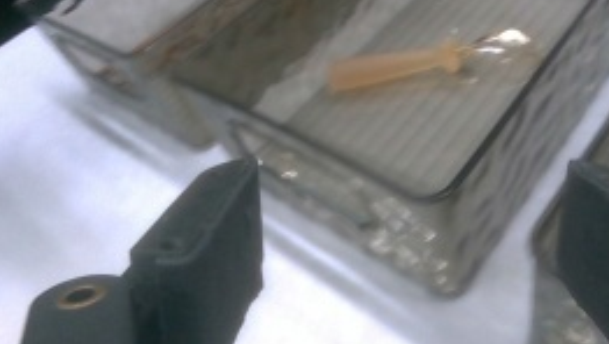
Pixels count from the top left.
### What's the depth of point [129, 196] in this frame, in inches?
12.5in.

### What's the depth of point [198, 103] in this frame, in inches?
9.7in.

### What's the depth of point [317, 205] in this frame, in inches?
9.5in.

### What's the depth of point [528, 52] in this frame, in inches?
11.4in.

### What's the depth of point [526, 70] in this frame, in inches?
11.1in.

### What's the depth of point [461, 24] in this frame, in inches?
12.8in.

